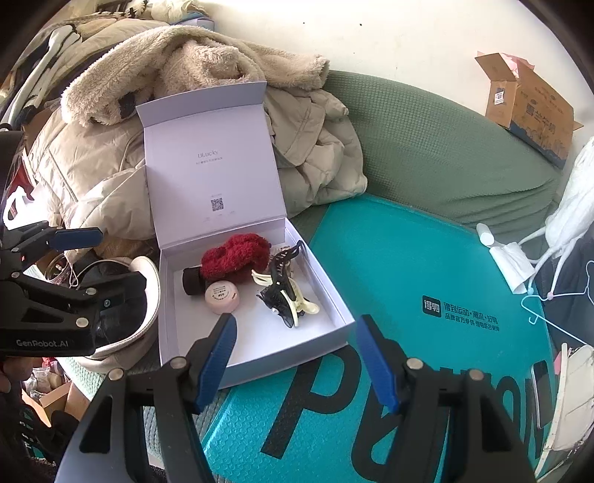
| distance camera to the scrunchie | 30.3 centimeters |
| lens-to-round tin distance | 30.5 centimeters |
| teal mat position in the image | (390,260) |
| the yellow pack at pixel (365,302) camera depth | no yellow pack visible |
